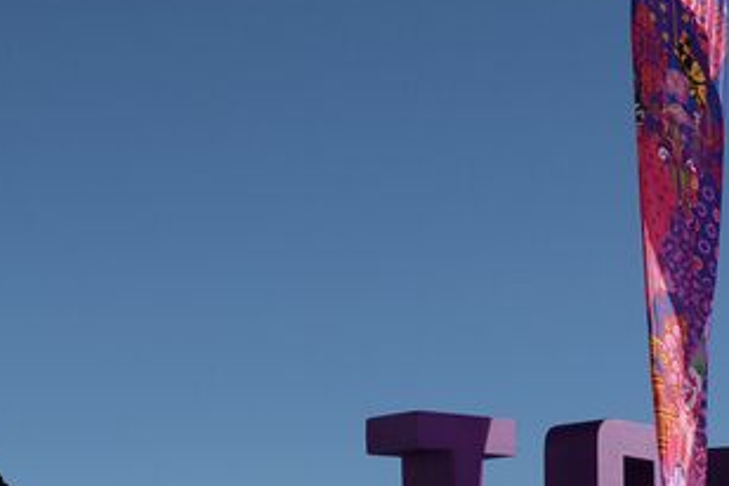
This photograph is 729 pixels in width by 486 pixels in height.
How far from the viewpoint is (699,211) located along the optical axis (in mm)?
21594

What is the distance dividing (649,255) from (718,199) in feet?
3.52

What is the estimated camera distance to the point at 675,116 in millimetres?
21758

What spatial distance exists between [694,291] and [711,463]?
6.25ft

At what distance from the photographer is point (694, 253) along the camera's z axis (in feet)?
70.6

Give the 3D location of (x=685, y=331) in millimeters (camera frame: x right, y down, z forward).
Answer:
(3144, 867, 21309)

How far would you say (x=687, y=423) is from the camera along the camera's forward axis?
69.5 feet

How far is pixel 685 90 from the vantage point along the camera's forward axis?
21.8m

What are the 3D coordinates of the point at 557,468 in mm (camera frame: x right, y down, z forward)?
(1877, 2196, 21064)

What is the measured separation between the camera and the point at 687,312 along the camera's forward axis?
21.4 meters

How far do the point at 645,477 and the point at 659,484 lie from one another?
2.26ft

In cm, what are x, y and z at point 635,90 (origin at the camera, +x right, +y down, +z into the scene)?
(275, -155, 2189)

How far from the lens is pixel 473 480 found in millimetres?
20888

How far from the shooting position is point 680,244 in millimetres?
21427

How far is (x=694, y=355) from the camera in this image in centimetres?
2135
